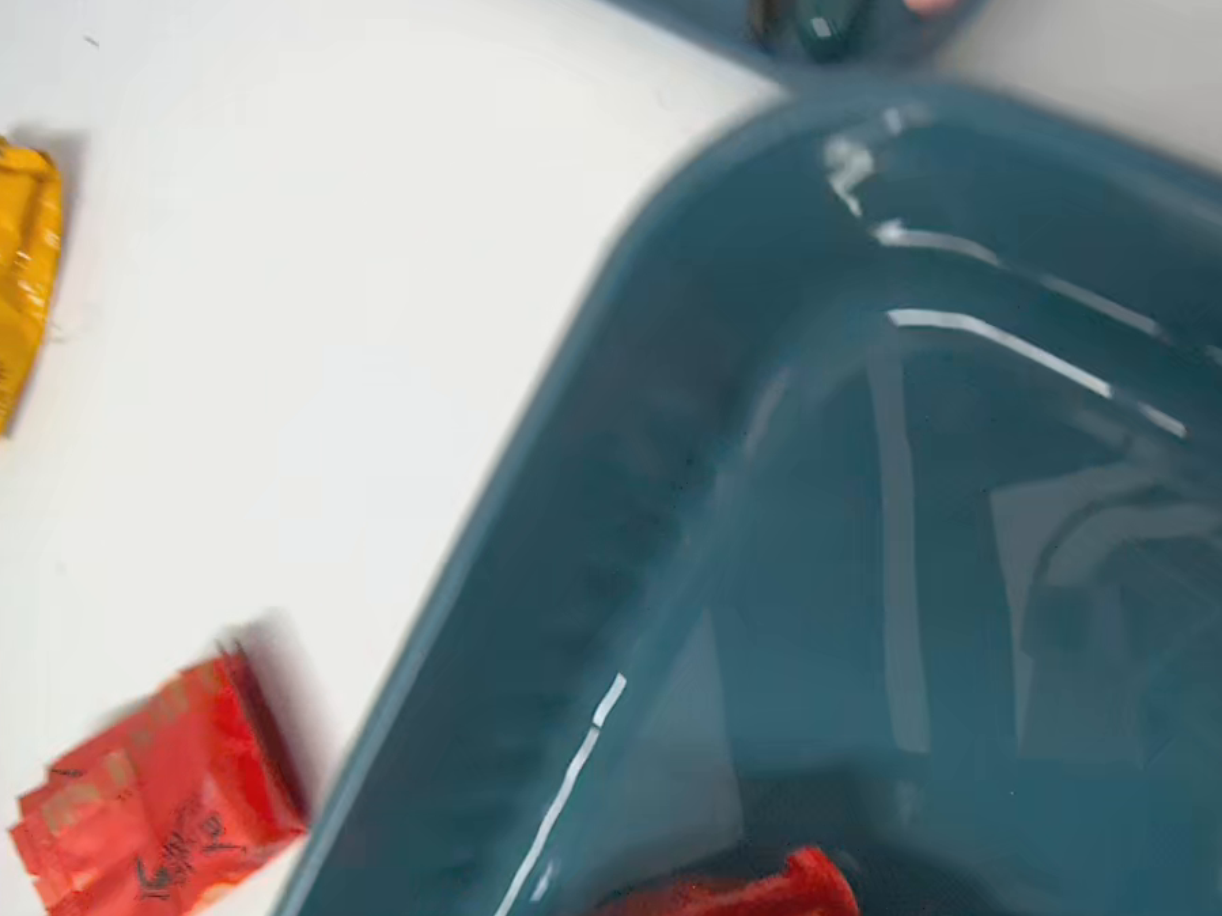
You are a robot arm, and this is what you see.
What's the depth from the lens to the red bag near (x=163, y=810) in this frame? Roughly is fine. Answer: 26 cm or so.
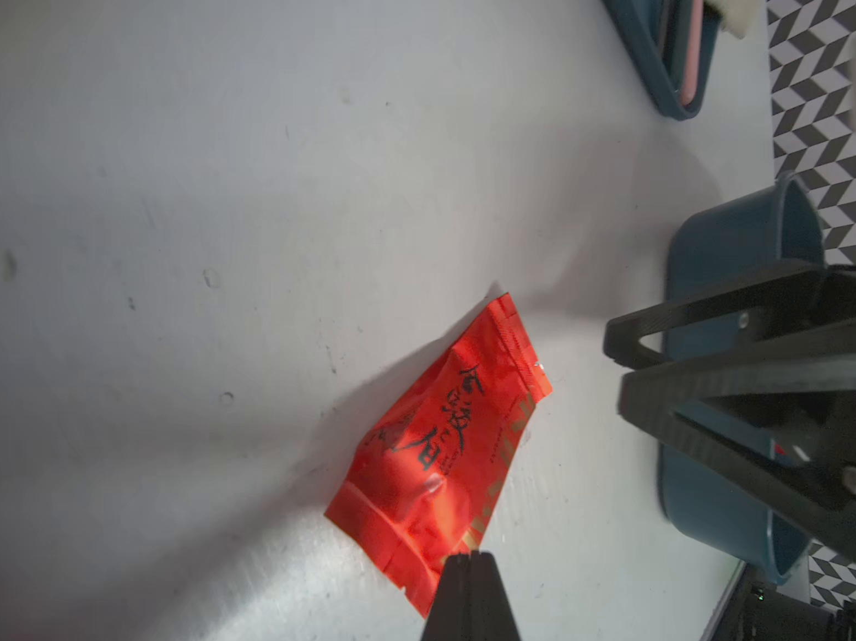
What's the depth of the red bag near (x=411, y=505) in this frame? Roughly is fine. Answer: 13 cm or so.
